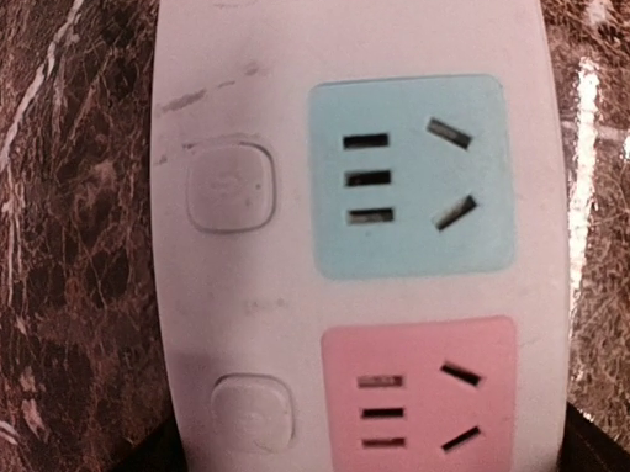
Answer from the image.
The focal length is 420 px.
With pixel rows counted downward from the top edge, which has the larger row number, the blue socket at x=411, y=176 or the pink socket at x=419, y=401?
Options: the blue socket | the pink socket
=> the pink socket
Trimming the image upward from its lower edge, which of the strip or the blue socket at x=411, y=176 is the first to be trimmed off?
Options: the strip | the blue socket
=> the blue socket
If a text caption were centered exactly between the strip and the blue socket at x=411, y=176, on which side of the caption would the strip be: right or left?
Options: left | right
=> left
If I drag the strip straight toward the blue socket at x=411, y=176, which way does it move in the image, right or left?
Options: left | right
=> right
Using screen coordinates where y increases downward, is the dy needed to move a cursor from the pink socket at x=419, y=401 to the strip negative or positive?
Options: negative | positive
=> negative
